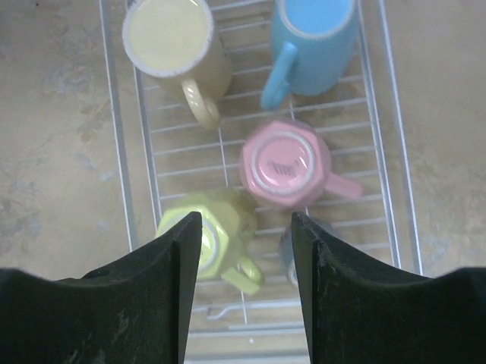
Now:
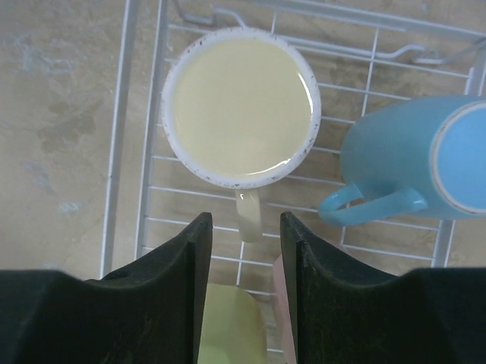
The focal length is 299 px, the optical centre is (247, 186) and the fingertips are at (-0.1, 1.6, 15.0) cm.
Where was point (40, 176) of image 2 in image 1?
[84, 160]
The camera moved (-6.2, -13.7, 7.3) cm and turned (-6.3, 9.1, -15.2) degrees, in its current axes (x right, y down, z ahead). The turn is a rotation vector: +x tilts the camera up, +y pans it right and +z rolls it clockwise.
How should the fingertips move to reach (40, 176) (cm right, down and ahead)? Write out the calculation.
Match in image 1: (84, 160)
Lens distortion: small
With the camera's turn undone = (84, 160) rotated by (6.3, -9.1, 15.2) degrees = (31, 67)
Parallax in y = 67 - 176 = -109 px
Pixels from centre = 67 - 186 = -119 px
Depth = (focal length * move down - pixels from centre * move ahead) / parallax = (299 * (-13.7) - (-119) * 7.3) / (-109) = (-4096.3 - (-868.7)) / (-109) = -3227.6 / (-109) = 29.6 cm
Right of the camera ≈ -20.8 cm
Down from the camera ≈ -1.0 cm
Offset = (right, down, depth) - fingertips = (-20.8, -1.0, 29.6) - (-0.1, 1.6, 15.0) = (-20.7, -2.6, 14.6) cm
Between the fingers? no
